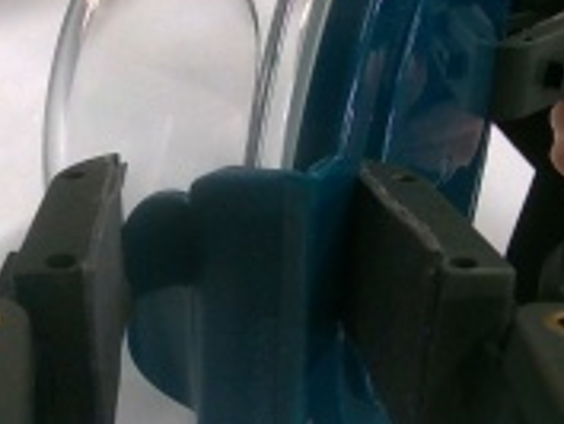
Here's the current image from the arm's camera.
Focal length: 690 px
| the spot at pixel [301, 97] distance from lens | 0.115 metres |
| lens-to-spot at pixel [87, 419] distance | 0.081 metres |
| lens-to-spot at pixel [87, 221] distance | 0.090 metres |
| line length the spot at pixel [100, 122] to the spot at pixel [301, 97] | 0.058 metres |
